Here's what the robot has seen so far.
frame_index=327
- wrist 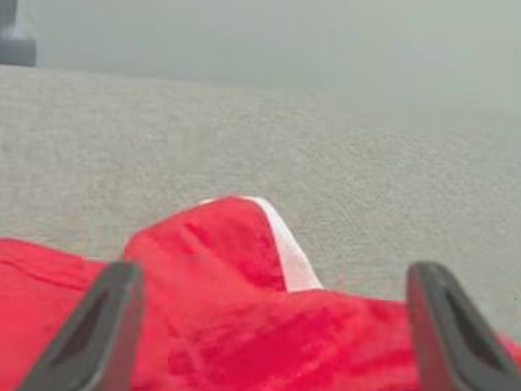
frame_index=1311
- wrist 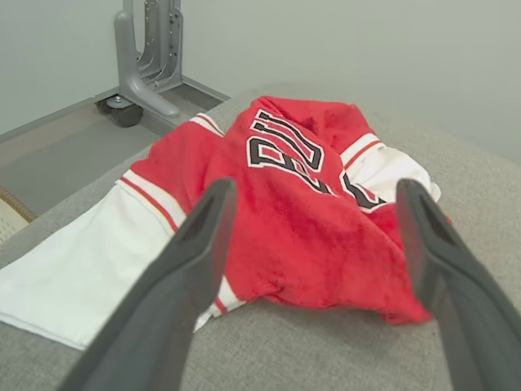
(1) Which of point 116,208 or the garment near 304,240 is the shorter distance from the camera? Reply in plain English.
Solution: Looks like the garment near 304,240.
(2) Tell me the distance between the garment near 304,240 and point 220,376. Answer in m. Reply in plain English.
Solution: My estimate is 0.083 metres.
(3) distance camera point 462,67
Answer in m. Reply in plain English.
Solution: About 0.565 metres from the camera.
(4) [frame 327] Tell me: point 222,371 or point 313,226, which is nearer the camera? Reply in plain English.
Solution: Looks like point 222,371.
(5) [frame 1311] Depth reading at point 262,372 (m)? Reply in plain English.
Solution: Approximately 0.219 metres.
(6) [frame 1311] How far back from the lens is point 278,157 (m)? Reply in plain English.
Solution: Its depth is about 0.246 metres.
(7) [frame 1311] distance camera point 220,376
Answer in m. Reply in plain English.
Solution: Roughly 0.216 metres.
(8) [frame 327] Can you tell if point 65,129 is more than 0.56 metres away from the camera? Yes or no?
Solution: no
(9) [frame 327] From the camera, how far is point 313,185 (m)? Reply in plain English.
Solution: About 0.368 metres from the camera.
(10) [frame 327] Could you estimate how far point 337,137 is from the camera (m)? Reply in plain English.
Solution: Estimated at 0.429 metres.
